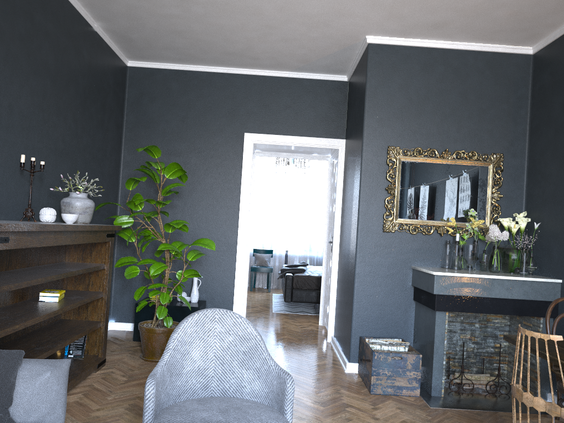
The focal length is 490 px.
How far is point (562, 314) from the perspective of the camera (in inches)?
115

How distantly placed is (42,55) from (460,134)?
137 inches

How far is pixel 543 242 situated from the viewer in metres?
4.06

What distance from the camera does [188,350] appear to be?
2290mm

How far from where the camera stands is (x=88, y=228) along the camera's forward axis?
3394 millimetres

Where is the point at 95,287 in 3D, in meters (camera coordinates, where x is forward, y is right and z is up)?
(4.05, -1.55, -0.57)

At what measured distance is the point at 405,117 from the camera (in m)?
4.40

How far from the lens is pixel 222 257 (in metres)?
5.47

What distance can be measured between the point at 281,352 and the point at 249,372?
8.48ft

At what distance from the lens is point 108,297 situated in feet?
13.2

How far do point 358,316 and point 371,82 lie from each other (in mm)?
2106

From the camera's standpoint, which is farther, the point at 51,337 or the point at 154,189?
the point at 154,189

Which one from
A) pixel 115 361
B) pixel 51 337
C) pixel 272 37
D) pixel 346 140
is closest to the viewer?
pixel 51 337

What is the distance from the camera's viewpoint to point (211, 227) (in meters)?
5.47

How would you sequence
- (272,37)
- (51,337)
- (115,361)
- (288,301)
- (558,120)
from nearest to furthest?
1. (51,337)
2. (558,120)
3. (115,361)
4. (272,37)
5. (288,301)

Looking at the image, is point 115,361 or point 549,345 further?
point 115,361

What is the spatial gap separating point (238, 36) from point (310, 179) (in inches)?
223

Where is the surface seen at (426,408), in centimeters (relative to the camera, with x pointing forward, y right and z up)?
(352, 104, -136)

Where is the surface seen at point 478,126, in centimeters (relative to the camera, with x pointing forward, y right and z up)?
(440, 177, 83)

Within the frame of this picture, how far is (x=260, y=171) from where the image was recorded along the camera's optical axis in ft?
33.0

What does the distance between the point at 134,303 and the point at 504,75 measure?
4409mm

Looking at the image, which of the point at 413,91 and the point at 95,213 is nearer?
the point at 413,91

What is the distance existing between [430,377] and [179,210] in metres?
3.14
